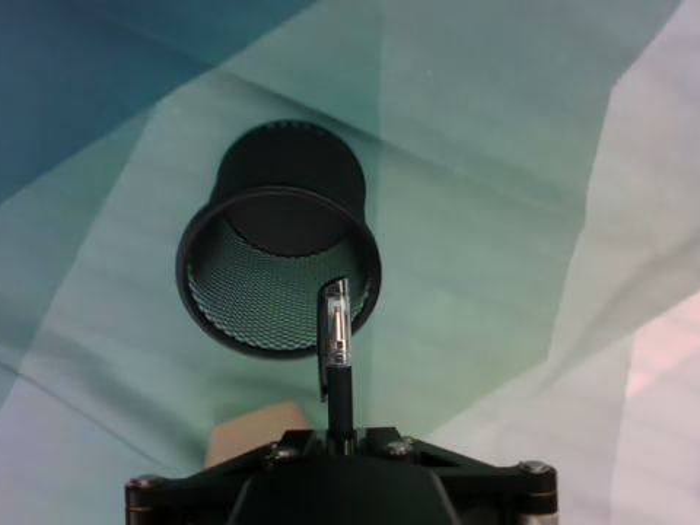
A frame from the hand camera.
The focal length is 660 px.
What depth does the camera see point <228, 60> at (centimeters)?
33.7 cm
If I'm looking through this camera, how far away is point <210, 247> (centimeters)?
33.0 cm
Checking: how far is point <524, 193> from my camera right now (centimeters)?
37.8 cm
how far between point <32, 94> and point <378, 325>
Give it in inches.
9.3 in
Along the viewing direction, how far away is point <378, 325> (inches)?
16.6 in
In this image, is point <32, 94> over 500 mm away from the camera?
nope
